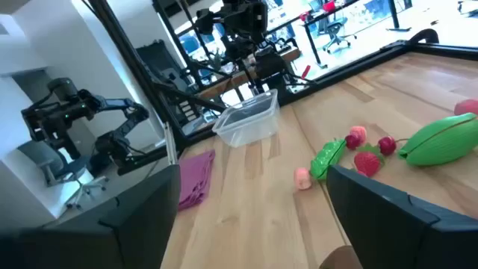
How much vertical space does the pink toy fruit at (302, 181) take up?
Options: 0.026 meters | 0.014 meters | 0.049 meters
0.026 meters

